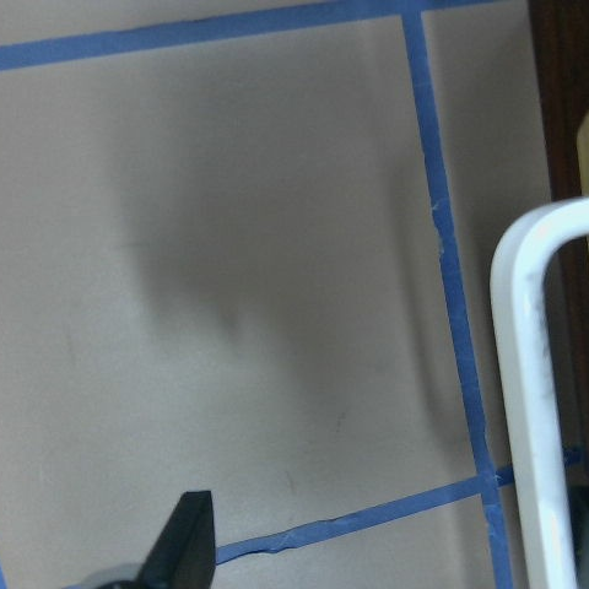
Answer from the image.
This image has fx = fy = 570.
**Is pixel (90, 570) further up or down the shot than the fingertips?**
In the shot, pixel (90, 570) appears further down.

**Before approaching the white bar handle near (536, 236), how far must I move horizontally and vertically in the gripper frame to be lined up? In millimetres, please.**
You'd move 49 millimetres right and 74 millimetres up.

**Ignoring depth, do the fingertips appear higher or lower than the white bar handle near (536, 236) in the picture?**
The fingertips are lower in the picture.

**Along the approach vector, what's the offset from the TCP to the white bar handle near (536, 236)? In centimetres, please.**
2.6 centimetres.

